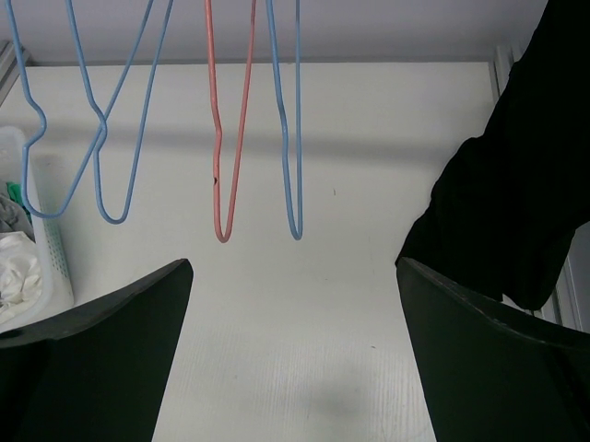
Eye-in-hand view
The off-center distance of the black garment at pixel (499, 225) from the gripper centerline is 27.0 centimetres to the right.
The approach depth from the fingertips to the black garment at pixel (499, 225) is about 22.0 centimetres.
